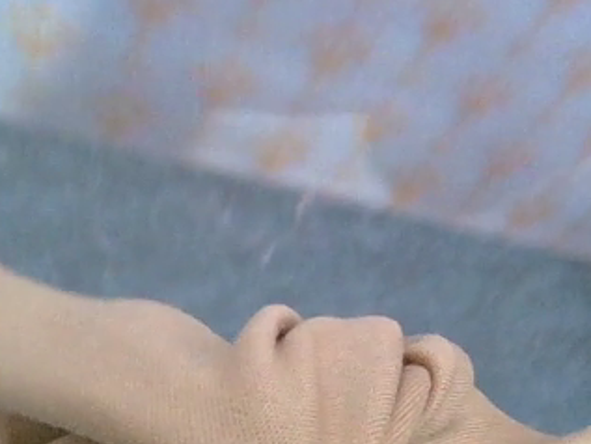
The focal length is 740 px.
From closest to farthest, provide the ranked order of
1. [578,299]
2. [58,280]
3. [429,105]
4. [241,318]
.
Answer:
1. [58,280]
2. [241,318]
3. [429,105]
4. [578,299]

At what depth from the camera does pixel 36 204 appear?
0.578 meters

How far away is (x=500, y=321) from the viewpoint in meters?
0.705

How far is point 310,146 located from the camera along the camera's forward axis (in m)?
0.664

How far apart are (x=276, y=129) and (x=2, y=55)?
0.227 m

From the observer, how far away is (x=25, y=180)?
1.925 feet

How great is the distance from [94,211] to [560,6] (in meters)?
0.400

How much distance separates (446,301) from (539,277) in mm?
139

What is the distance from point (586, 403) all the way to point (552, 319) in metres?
0.090

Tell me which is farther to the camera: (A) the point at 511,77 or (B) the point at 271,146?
(B) the point at 271,146

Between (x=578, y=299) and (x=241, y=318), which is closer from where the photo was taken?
(x=241, y=318)

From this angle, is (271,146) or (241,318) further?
(271,146)

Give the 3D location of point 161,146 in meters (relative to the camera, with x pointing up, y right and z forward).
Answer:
(0.067, -0.118, 0.653)

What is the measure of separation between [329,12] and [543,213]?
1.163 ft

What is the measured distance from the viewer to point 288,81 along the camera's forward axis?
601 millimetres

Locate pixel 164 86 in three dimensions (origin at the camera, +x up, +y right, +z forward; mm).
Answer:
(110, -105, 597)

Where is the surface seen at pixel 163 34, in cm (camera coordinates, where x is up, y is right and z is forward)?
(14.2, -10.0, 55.7)

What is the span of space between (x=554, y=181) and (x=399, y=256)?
0.583 ft

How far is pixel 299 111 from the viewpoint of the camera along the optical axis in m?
0.627

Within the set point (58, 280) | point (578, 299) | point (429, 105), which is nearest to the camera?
point (58, 280)

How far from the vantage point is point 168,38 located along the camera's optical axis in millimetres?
560

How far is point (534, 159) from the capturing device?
2.290 feet

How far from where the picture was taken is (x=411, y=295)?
67.8 cm
